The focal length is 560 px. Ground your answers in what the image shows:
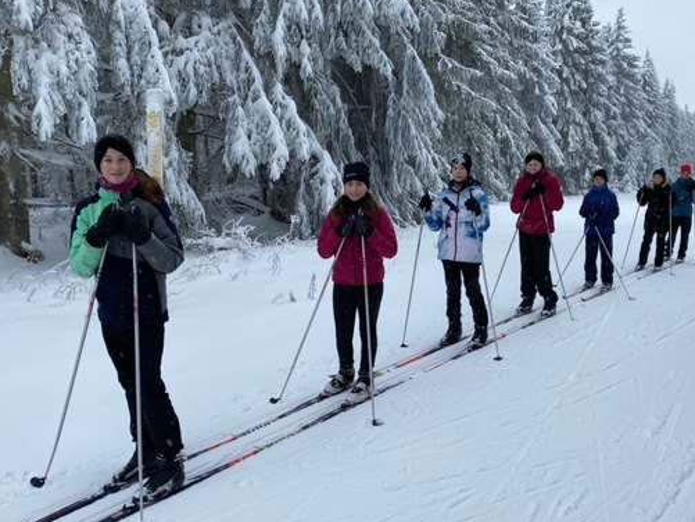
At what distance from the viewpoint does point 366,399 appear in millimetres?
4906

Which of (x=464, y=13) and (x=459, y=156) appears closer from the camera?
(x=459, y=156)

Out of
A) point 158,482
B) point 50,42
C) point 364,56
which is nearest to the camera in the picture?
point 158,482

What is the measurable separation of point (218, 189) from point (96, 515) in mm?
13094

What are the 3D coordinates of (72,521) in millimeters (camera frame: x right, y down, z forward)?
(-1582, 1500, 3218)

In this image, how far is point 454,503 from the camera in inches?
126

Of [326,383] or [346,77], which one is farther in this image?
[346,77]

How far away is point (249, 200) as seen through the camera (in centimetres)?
1569

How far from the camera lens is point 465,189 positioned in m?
6.40

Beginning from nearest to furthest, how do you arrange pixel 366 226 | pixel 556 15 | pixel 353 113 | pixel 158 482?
pixel 158 482 → pixel 366 226 → pixel 353 113 → pixel 556 15

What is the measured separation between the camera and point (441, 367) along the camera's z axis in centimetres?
575

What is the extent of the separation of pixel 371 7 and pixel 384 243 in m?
8.41

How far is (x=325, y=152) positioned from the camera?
12.0 metres

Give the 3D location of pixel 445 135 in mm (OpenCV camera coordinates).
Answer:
(3199, -4060, 18442)

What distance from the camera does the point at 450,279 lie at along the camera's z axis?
6.54 m

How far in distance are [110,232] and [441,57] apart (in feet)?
49.0

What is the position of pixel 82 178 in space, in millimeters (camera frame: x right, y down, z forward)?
(-8690, -2695, 18744)

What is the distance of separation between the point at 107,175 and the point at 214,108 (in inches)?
392

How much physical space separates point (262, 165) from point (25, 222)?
5.23 m

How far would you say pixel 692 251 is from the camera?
1357 cm

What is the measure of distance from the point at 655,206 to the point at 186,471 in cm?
1079

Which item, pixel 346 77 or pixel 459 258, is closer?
pixel 459 258

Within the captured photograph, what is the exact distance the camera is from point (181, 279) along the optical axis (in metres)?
9.24
